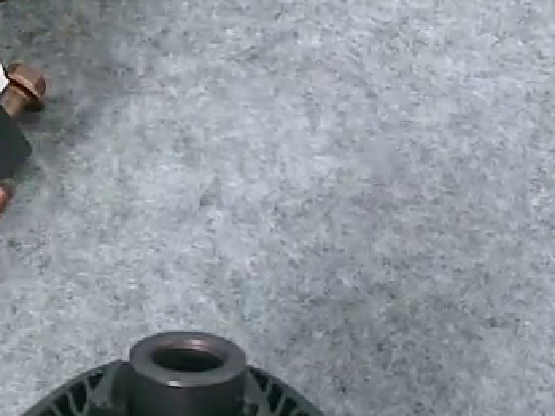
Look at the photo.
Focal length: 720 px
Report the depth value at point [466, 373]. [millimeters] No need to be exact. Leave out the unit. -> 240
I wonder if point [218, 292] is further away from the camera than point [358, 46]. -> no
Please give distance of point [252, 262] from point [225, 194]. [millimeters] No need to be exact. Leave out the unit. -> 29
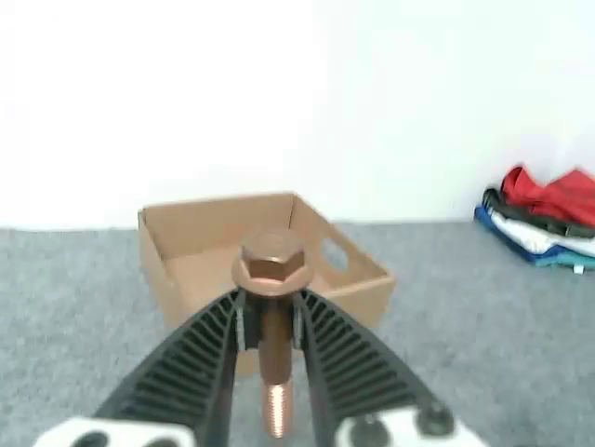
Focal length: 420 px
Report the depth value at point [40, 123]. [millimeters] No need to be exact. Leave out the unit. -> 425
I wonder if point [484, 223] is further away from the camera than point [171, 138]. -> yes
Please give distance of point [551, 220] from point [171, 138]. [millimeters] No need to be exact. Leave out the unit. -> 538
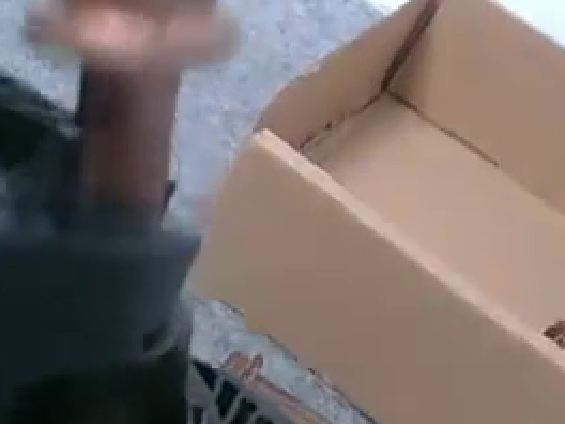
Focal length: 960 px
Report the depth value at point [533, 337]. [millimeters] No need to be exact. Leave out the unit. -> 291
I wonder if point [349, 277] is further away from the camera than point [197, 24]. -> yes
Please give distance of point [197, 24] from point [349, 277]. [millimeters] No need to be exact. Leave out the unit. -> 225
